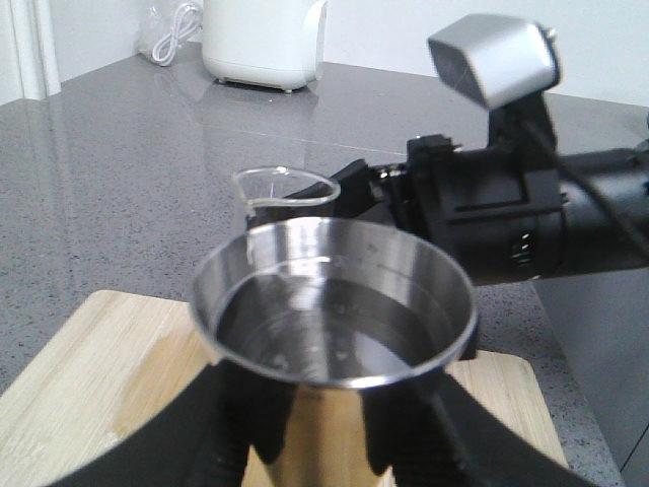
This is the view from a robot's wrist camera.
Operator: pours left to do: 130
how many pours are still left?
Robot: 130 pours
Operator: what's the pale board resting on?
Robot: it's lying on a grey countertop.
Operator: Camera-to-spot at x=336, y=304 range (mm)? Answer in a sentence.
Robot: The estimated depth of the spot at x=336, y=304 from the camera is 117 mm.
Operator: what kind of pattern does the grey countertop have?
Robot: speckled
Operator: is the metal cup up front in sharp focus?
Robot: no, it looks blurry because it's so close to the camera.
